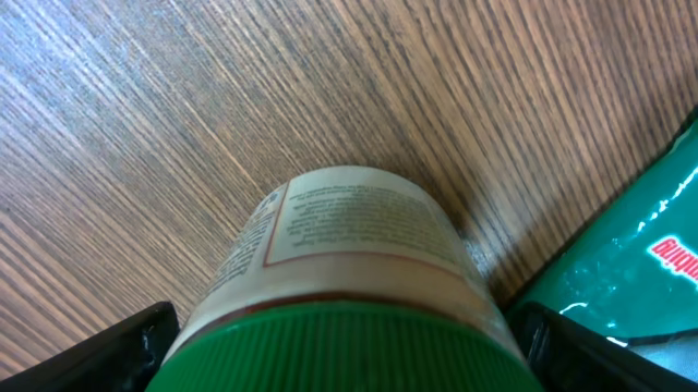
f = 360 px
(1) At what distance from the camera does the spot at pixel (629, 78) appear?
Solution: It's 9.5 centimeters away.
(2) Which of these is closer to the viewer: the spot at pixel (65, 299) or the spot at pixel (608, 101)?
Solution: It looks like the spot at pixel (608, 101) is nearer.
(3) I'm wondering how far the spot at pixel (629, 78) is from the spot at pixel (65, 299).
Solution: Roughly 19.2 centimeters in a straight line.
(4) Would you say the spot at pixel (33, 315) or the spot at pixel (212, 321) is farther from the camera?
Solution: I think the spot at pixel (33, 315).
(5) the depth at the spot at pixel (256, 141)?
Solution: It's roughly 10.2 centimeters from the lens.
